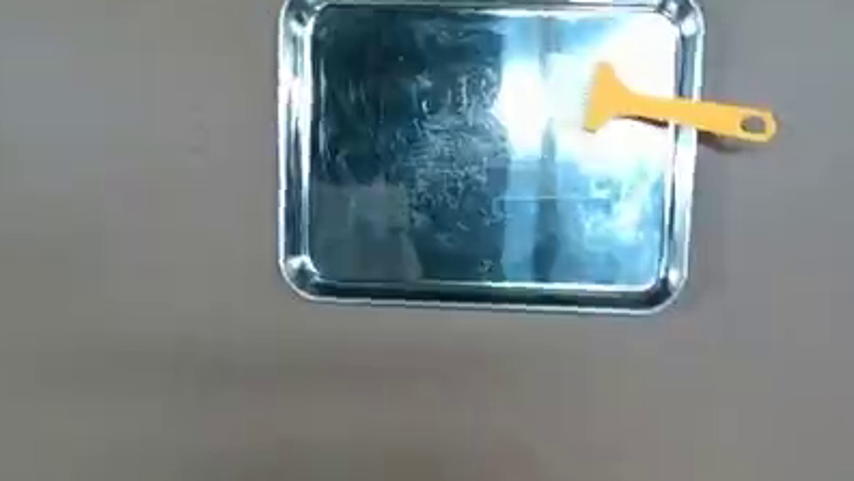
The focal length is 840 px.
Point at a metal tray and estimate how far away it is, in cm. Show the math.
Position in the image: (443, 175)
Edges: (278, 142), (692, 146)
Apparent size = sqrt((692 - 278)**2 + (146 - 142)**2) = 414 px
True size ~ 26.7 cm
Distance = focal length * true size / apparent size = 840 * 26.7 / 414 = 54.2 cm
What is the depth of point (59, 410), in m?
0.599
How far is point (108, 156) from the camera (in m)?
0.567
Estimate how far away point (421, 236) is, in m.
0.559
